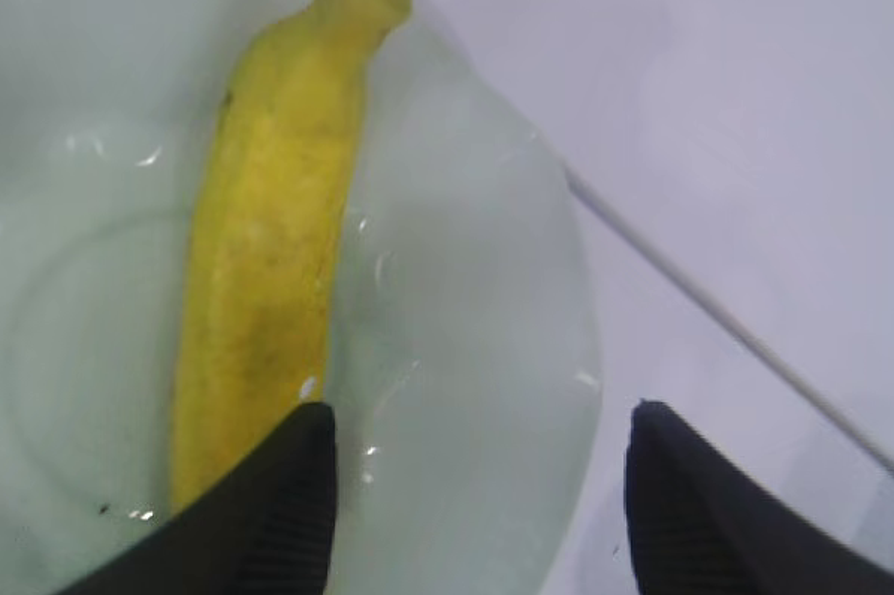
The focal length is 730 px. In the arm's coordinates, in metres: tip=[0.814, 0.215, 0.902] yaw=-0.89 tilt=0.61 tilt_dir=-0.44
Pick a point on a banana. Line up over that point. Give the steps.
Banana: pixel (265, 233)
Going straight down, the gripper lands at: (300, 346)
Error right in the image ≈ -0.009 m
Error up in the image ≈ 0.030 m
Image right, in the arm's axes = (cos(yaw), sin(yaw)) = (cos(-0.89), sin(-0.89)) = (0.629, -0.777)
Image up, in the arm's axes = (-sin(yaw), cos(yaw)) = (0.777, 0.629)
Move = error right · image right + error up · image up = -0.009 · (0.629, -0.777) + 0.030 · (0.777, 0.629) = (0.018, 0.026) m
Target = tip + move = (0.814, 0.215) + (0.018, 0.026) = (0.832, 0.241) m
Length of the move = √(0.018² + 0.026²) = 0.032 m
Already lined up (within 0.02 m)? 0.032 ≥ 0.02, so no
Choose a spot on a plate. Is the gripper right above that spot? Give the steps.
Plate: pixel (464, 390)
Going straight down, the gripper lands at: (300, 346)
Error right in the image ≈ 0.056 m
Error up in the image ≈ -0.023 m
Image right, in the arm's axes = (cos(yaw), sin(yaw)) = (cos(-0.89), sin(-0.89)) = (0.629, -0.777)
Image up, in the arm's axes = (-sin(yaw), cos(yaw)) = (0.777, 0.629)
Move = error right · image right + error up · image up = 0.056 · (0.629, -0.777) + (-0.023) · (0.777, 0.629) = (0.017, -0.058) m
Target = tip + move = (0.814, 0.215) + (0.017, -0.058) = (0.831, 0.157) m
Length of the move = √(0.017² + (-0.058)²) = 0.060 m
Lined up (within 0.02 m)? 0.060 ≥ 0.02, so no
